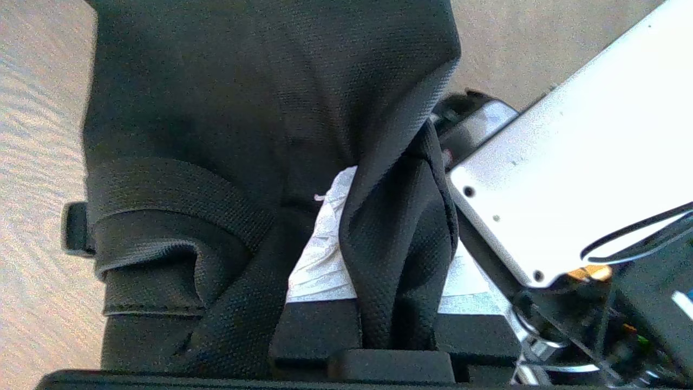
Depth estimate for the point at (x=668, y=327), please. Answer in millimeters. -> About 315 millimeters
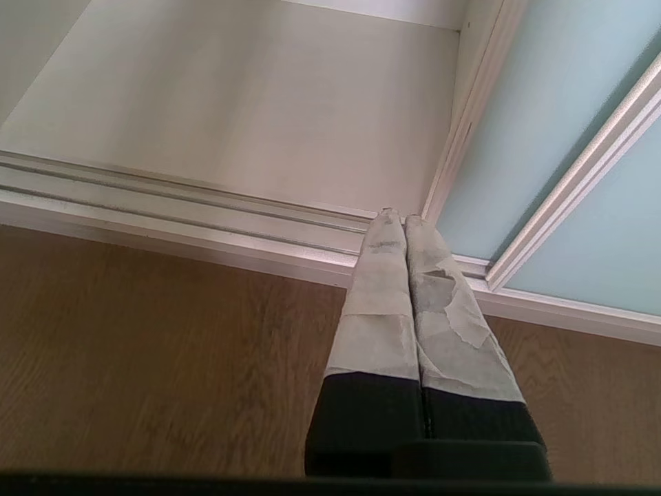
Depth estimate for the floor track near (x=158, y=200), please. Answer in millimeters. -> About 695 millimeters
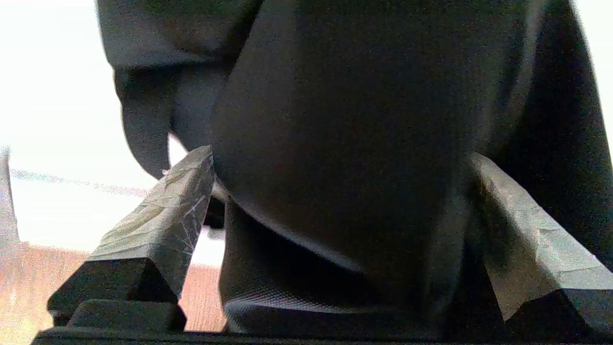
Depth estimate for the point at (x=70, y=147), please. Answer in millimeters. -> About 214 millimeters
